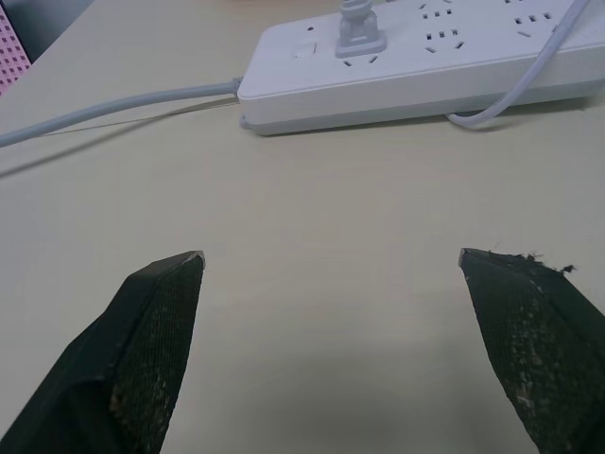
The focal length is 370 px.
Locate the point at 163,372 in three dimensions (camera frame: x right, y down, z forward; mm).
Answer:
(-27, 28, 73)

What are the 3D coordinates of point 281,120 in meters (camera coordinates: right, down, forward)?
(-0.012, -0.062, 0.213)

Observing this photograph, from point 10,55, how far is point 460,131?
1056 mm

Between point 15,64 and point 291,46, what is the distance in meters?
0.943

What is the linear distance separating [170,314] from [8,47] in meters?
1.092

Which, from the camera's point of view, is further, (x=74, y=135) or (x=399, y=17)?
(x=74, y=135)

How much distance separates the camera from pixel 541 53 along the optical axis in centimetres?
16.4

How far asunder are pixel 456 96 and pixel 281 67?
0.324 ft

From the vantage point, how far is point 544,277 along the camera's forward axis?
7.1 cm

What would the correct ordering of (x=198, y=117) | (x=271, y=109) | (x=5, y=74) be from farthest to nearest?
(x=5, y=74), (x=198, y=117), (x=271, y=109)

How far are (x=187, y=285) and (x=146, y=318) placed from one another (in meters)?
0.024

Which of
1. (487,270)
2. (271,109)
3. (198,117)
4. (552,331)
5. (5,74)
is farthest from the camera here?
(5,74)

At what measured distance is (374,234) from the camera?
161 millimetres

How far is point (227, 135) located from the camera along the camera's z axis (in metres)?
0.242

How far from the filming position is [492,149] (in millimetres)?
182

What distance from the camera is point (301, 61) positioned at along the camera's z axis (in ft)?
0.707

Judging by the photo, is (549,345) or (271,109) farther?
(271,109)

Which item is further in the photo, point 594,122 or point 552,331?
point 594,122

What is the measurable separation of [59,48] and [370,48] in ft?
1.399

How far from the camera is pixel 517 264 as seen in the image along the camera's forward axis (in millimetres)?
78

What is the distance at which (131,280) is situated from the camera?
7.3cm

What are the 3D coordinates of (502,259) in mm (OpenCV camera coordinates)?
(45, 7, 84)

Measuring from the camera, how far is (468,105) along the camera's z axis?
190 mm
